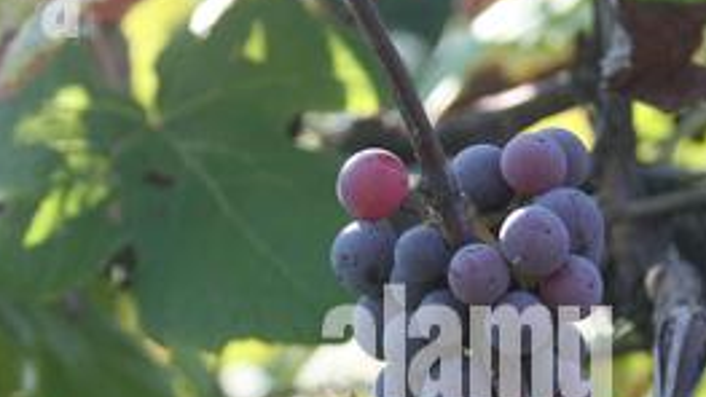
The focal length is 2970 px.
Q1. Judge whether the green leaf at (234, 181) lies more than 22 in away from the camera. Reply YES or NO.
A1. YES.

Q2. Is it more than 10 in from the camera to the single grape at (363, 256)? Reply YES or NO.
A2. YES.

Q3. Is the grape cluster at (476, 317) further away from the camera than the point at (148, 280)? Reply YES or NO.
A3. NO.

Q4. Note to self: check how much farther the point at (14, 317) is from the camera than the point at (675, 28). Measure in inches. Number only.
A4. 5.9

Q5. distance camera the point at (213, 237)
Measure in inches. Number only.
A5. 31.9

Q6. Now find how far the green leaf at (234, 181) is from the single grape at (363, 256). Measure in inches. Number only.
A6. 9.1

Q7. Any idea how far the grape cluster at (476, 317) is from the point at (14, 317) (inches)? Number only.
A7. 12.7

